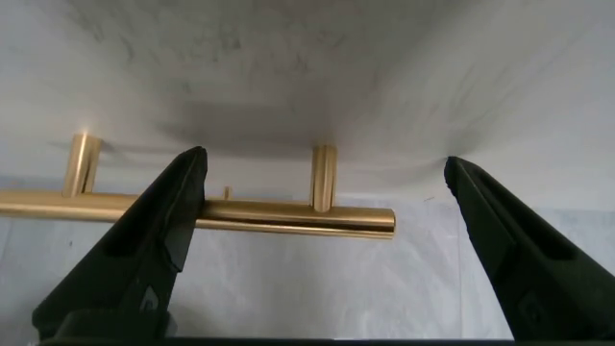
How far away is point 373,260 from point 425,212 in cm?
11.1

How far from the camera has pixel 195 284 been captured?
1.566ft

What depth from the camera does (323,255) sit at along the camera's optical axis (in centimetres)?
48.1

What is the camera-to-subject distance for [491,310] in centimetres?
46.3

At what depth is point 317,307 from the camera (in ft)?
1.53

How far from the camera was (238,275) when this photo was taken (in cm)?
48.0

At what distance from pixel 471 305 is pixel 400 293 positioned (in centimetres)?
10.4

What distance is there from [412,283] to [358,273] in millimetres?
81

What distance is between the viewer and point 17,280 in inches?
19.30

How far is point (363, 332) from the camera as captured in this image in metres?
0.46

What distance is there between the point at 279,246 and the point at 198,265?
12.7 centimetres

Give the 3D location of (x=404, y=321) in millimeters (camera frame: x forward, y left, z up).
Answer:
(460, -141, -220)

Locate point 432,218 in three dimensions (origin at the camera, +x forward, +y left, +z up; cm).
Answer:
(49.2, -19.5, -7.4)

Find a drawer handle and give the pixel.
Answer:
[249,215]

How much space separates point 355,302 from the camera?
0.47 meters
